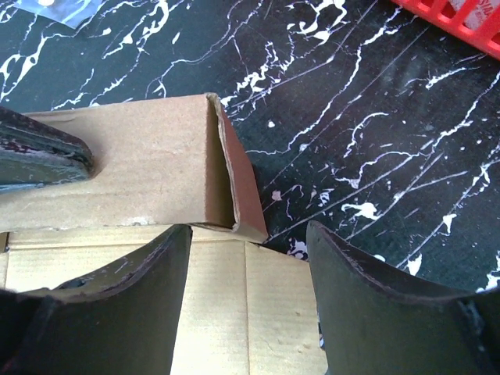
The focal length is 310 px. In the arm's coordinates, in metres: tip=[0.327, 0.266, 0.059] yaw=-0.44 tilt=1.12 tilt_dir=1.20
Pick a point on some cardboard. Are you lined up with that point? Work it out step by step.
Cardboard: at (174, 164)
Spot straight below the gripper: (249, 230)
Offset right in the image ≈ -0.020 m
Offset up in the image ≈ 0.019 m
Image right, in the arm's axes = (cos(yaw), sin(yaw)) = (cos(-0.44), sin(-0.44)) = (0.905, -0.426)
Image up, in the arm's axes = (-sin(yaw), cos(yaw)) = (0.426, 0.905)
Move = offset right * image right + offset up * image up = -0.020 * (0.905, -0.426) + 0.019 * (0.426, 0.905) = (-0.010, 0.026) m
Goal = tip + move = (0.327, 0.266) + (-0.010, 0.026) = (0.317, 0.292) m
Distance to move = sqrt((-0.010)^2 + 0.026^2) = 0.028 m
Lined up (within 0.02 m)? 0.028 >= 0.02, so no
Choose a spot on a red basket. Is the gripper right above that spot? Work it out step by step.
Red basket: at (438, 12)
Spot straight below the gripper: (249, 230)
Offset right in the image ≈ 0.111 m
Offset up in the image ≈ 0.128 m
Image right, in the arm's axes = (cos(yaw), sin(yaw)) = (cos(-0.44), sin(-0.44)) = (0.905, -0.426)
Image up, in the arm's axes = (-sin(yaw), cos(yaw)) = (0.426, 0.905)
Move = offset right * image right + offset up * image up = 0.111 * (0.905, -0.426) + 0.128 * (0.426, 0.905) = (0.155, 0.069) m
Goal = tip + move = (0.327, 0.266) + (0.155, 0.069) = (0.482, 0.335) m
Distance to move = sqrt(0.155^2 + 0.069^2) = 0.170 m
Lined up (within 0.02 m)? 0.170 >= 0.02, so no
